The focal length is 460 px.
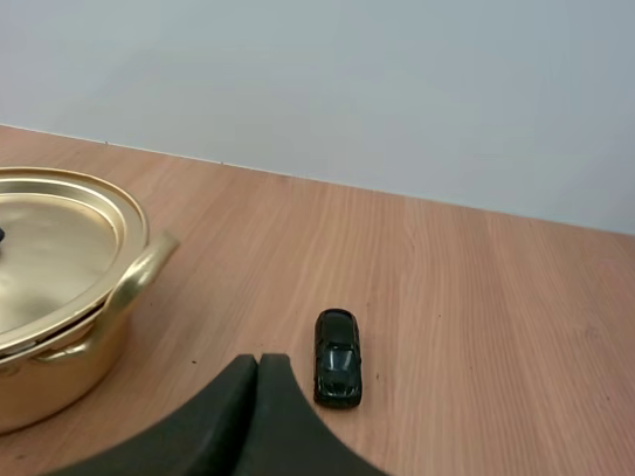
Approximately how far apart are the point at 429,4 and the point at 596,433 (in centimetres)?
34.2

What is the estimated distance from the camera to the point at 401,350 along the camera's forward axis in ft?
0.984

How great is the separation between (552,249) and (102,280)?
1.270 feet

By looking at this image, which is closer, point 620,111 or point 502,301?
point 502,301

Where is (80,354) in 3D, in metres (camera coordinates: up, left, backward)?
(-0.055, 0.111, -0.207)

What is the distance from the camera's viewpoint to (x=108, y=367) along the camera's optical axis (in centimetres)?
25.0

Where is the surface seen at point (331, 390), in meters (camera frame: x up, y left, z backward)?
(-0.085, -0.008, -0.250)

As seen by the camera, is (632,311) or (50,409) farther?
(632,311)

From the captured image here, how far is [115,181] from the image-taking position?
17.58 inches

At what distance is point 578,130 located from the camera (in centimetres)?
42.0

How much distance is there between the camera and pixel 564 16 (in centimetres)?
37.4

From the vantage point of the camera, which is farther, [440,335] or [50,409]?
[440,335]

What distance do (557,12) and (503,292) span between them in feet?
0.765

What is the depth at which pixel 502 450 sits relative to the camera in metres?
0.245

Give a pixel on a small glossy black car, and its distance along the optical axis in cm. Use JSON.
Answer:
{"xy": [339, 359], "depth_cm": 26.2}

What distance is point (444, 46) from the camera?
0.400 m

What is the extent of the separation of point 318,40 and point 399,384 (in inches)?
12.09

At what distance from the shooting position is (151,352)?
0.903ft
